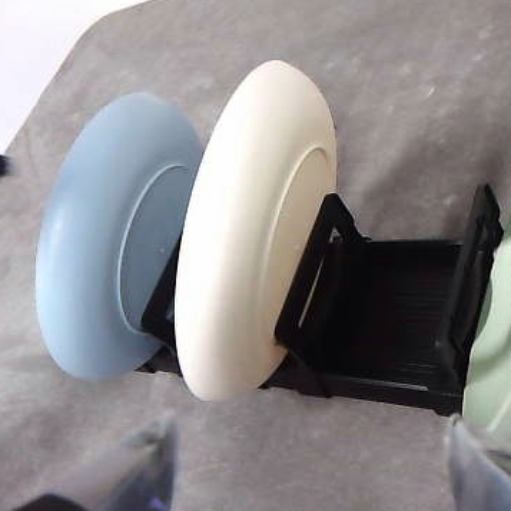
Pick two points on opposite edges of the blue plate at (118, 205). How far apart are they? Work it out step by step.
True size ≈ 18.4 cm
Edges: (83, 376), (141, 93)
Apparent size = √((141 − 83)² + (376 − 93)²) = 289 px
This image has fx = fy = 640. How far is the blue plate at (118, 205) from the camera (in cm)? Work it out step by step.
Depth = focal length × true size / apparent size = 640 × 18.4 / 289 = 40.7 cm
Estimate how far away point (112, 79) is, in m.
0.842
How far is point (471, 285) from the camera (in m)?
0.360
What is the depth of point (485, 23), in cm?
53.0
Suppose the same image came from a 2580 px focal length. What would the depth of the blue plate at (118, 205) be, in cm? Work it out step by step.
Depth = focal length × true size / apparent size = 2580 × 18.4 / 289 = 164.3 cm
